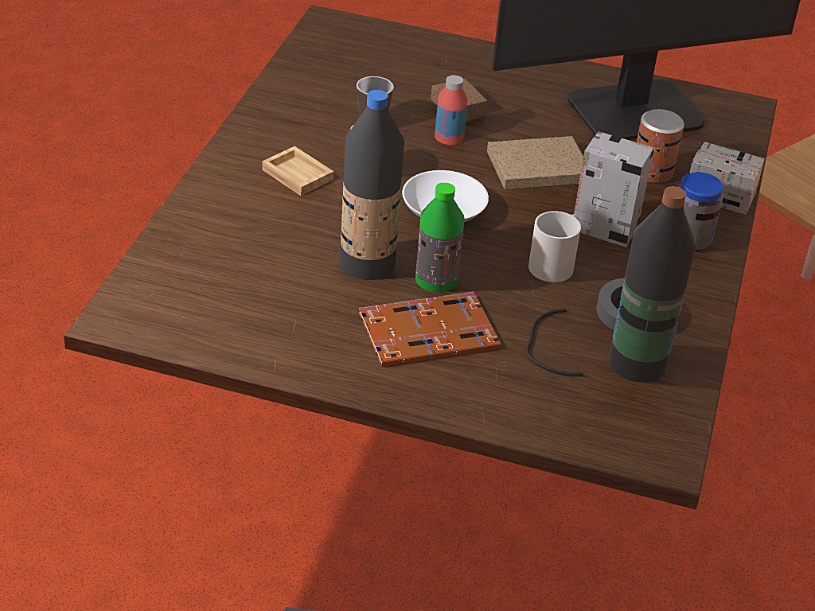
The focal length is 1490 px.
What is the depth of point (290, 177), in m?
2.504
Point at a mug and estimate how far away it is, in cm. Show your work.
Pixel: (554, 246)
Edge pixels: (549, 281), (559, 211)
Size in pixels = √((559 - 549)² + (281 - 211)²) = 71 px
True size ≈ 11.2 cm
Depth = focal length · true size / size in pixels = 1490 · 11.2 / 71 = 235.0 cm
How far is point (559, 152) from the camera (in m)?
2.609
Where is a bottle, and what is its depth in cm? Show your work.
Pixel: (451, 112)
Edge pixels: (448, 144), (455, 75)
Size in pixels = √((455 - 448)² + (144 - 75)²) = 69 px
True size ≈ 12.6 cm
Depth = focal length · true size / size in pixels = 1490 · 12.6 / 69 = 272.1 cm
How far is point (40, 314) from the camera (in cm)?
350.7
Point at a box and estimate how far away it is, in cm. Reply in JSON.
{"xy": [536, 161], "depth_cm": 258.2}
